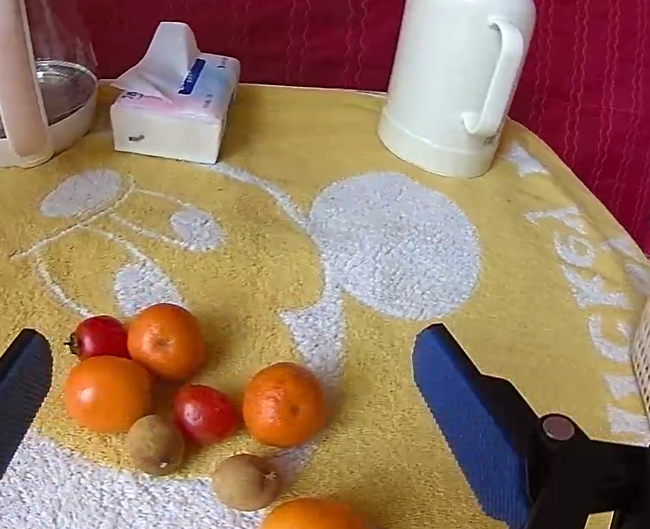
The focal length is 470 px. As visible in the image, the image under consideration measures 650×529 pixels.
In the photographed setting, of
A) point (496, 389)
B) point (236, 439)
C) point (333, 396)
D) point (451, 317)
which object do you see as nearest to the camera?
point (496, 389)

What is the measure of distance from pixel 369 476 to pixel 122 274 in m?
0.185

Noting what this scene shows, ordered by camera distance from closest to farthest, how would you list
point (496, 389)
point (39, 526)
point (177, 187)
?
point (496, 389) → point (39, 526) → point (177, 187)

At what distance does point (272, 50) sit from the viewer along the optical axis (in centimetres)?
73.2

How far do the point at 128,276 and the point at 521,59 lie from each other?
1.078 ft

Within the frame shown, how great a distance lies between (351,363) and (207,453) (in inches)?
3.73

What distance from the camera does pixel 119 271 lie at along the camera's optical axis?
0.880 feet

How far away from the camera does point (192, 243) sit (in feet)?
0.958

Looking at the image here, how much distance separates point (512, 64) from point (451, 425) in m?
0.315

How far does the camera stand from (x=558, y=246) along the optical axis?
0.376 meters

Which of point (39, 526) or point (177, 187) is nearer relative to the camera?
point (39, 526)

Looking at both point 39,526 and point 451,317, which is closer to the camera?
point 39,526

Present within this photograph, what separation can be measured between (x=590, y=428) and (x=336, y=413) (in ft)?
0.544

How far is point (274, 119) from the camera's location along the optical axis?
441mm

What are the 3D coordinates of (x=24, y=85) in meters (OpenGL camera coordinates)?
(-0.195, 0.115, -0.244)

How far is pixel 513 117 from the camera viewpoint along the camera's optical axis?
856 millimetres

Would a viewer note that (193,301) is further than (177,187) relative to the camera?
No

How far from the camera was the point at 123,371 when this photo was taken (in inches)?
7.68

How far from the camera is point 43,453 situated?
18.2 cm

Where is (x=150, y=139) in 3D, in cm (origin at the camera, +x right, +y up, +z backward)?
(-14.1, 10.1, -35.4)

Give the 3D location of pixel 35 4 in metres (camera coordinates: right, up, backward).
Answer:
(-0.221, 0.202, -0.272)

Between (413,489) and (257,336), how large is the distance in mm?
122

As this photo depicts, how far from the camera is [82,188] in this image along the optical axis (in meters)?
0.319
